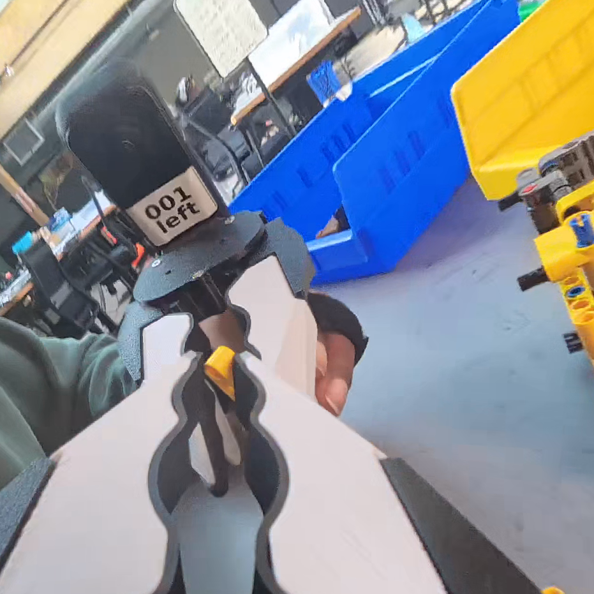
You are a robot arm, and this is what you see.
Is point (115,256) nearer the camera than point (564,466) is?
Nope
How far away does point (180,350) sit from the point where this was shot?
Estimated at 205 mm.
If I'm looking through this camera, how far away is point (7,349)?
Roughly 408 mm.
